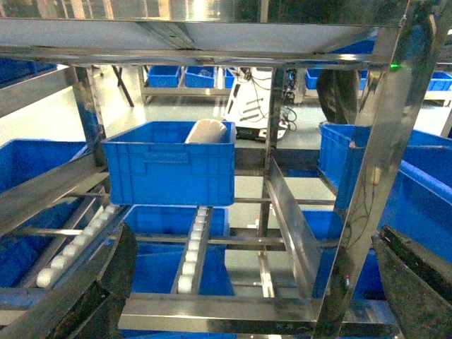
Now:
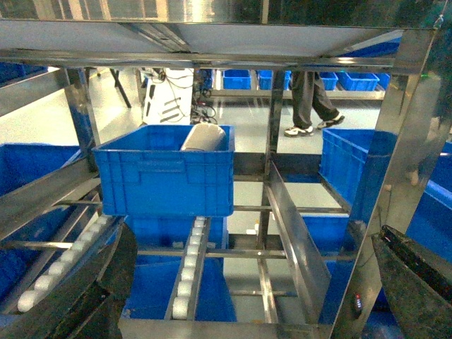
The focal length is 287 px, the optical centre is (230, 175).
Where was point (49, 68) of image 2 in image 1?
[59, 66]
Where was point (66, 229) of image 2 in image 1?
[76, 218]
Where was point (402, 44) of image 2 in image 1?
[377, 41]
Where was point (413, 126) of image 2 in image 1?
[387, 110]
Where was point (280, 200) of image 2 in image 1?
[280, 192]
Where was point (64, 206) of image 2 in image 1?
[72, 198]
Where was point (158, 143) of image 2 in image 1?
[162, 139]
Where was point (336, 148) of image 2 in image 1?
[333, 143]
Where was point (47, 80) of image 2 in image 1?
[57, 78]
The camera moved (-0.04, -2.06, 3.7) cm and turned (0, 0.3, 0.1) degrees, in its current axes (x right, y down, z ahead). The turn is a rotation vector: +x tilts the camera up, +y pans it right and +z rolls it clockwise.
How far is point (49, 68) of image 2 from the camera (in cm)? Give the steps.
Same point in image 1: (59, 66)
Lens distortion: small
Corrected for the turn = (59, 66) rotated by (0, -0.3, -0.1) degrees = (57, 66)
Parallax in x = 57 − 49 = 8 px, too small to triangulate
Estimated depth ≈ 85.4 cm
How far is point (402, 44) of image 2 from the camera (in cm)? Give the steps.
Same point in image 1: (377, 41)
Lens distortion: small
Corrected for the turn = (377, 41) rotated by (0, -0.3, -0.1) degrees = (375, 41)
Parallax in x = 375 − 402 = -27 px
Pixels from centre = 375 − 230 = 145 px
Depth = (focal length × move right − pixels from centre × move ahead) / parallax = (287 × (-0.04) − 145 × 3.7) / (-27) = (-11.48 − 536.5) / (-27) = -547.98 / (-27) = 20.3 cm
